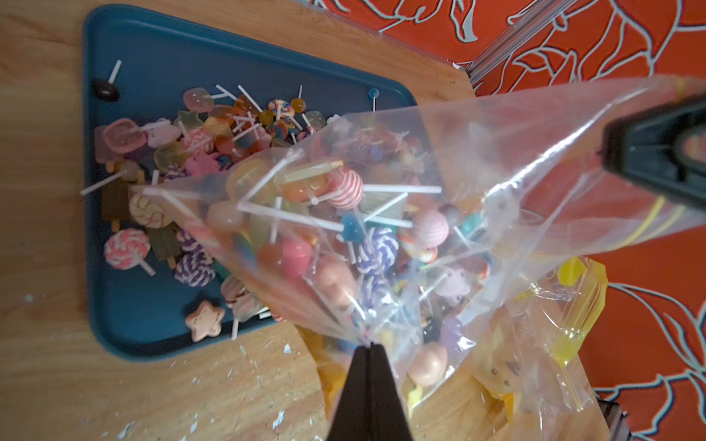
Prompt: Using depth, how far is the spot at (688,320) from the spot at (539,377) in cm?
Response: 32.4 cm

Prompt: Using depth, how far is the spot at (205,338) from the spot at (684,173) in cm?
Response: 25.7 cm

Prompt: Using depth, how far is the spot at (172,432) from the spot at (374,346) in cm?
Response: 17.7 cm

Prompt: What distance separates the spot at (374,346) from the camera in cm?
Response: 9.4 cm

Prompt: what is distance of the spot at (205,338) to the camera
[cm]
Response: 20.4 cm

Prompt: Which is nearer to us in this shot, the spot at (684,173) or the spot at (688,320)?
Response: the spot at (684,173)

Prompt: Tell me if the spot at (539,377) is nearer to the camera than 80 cm. Answer yes or no.
Response: yes

